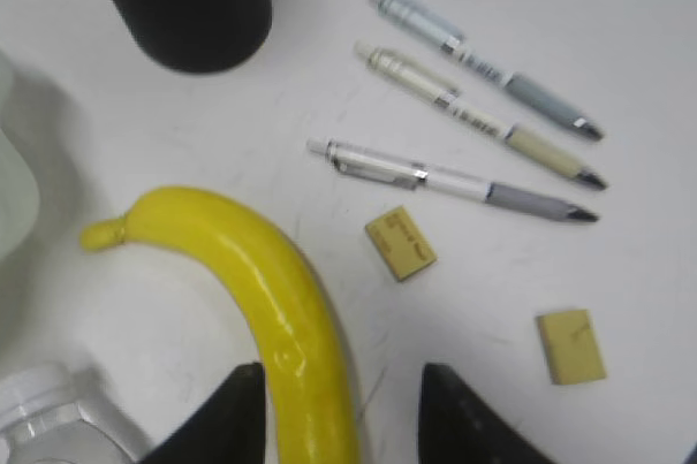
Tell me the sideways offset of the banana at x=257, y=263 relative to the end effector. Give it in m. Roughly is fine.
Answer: 0.03 left
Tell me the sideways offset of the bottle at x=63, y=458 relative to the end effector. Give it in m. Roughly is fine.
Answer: 0.10 left
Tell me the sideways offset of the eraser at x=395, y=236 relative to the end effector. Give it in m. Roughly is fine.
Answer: 0.03 right
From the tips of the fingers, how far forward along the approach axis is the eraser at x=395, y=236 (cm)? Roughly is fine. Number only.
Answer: 15
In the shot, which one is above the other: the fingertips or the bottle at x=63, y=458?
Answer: the fingertips
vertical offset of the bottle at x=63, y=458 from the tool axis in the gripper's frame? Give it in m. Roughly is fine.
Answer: 0.08 down
